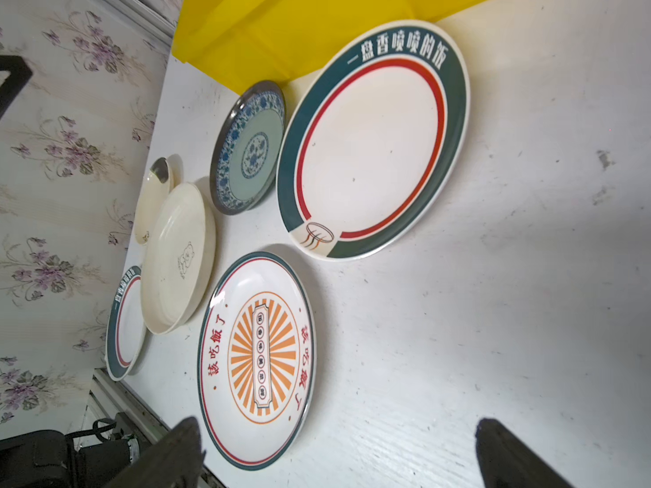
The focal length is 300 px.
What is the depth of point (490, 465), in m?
0.086
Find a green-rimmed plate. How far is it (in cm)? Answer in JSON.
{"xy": [372, 141], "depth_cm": 24.1}
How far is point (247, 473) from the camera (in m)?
0.278
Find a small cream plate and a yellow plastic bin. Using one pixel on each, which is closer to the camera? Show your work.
Small cream plate: at (154, 189), depth ≈ 55.8 cm
Yellow plastic bin: at (248, 41), depth ≈ 28.3 cm
Depths: 28.3 < 55.8
Closer: yellow plastic bin
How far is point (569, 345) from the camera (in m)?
0.144
